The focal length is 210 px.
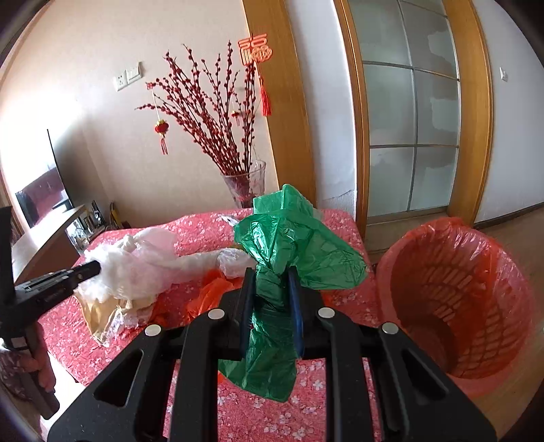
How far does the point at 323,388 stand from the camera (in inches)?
5.90

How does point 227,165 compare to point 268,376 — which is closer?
point 268,376

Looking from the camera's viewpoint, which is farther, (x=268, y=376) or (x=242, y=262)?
(x=242, y=262)

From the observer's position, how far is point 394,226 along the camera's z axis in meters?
1.33

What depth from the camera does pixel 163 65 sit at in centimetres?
63.3

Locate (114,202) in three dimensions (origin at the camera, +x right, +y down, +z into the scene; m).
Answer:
(-0.977, -0.114, 1.033)

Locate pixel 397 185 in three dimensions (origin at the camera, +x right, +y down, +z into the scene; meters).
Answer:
(0.870, -0.244, 1.246)

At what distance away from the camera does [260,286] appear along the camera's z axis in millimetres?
115

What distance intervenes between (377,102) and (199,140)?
1.03 metres

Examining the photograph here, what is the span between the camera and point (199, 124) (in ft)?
1.64

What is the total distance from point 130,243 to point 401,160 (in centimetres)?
144.4

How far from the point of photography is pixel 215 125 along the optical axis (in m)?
0.53

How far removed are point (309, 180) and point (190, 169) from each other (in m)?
0.55

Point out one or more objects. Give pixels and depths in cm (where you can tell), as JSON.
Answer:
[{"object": "green plastic bag", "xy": [293, 235], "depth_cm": 13.1}, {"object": "red bag", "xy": [456, 293]}]

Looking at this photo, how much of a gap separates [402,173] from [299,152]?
2.769 feet

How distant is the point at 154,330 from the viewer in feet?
0.21

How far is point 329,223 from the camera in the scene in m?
0.36

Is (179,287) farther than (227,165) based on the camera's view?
No
